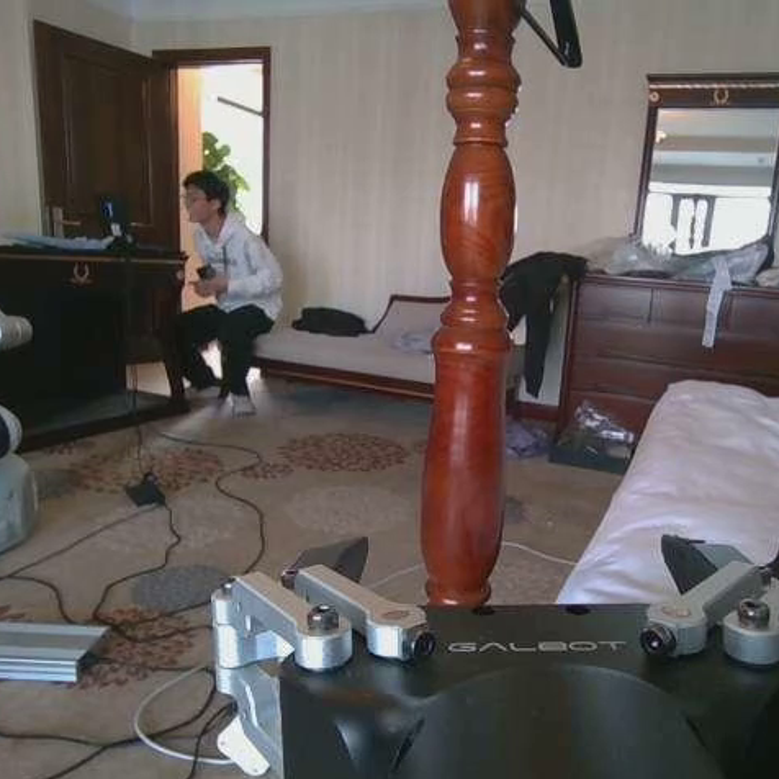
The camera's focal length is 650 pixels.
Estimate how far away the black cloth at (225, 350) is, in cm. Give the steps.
Actual size ≈ 42.4 cm
Endpoints: (225, 311), (225, 388)
Size in pixels = 388 - 311 = 77 px
Distance = focal length × actual size / size in pixels = 650 × 42.4 / 77 = 357.9 cm
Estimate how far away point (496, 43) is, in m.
0.620
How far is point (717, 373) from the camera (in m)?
3.062
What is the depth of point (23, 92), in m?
3.760
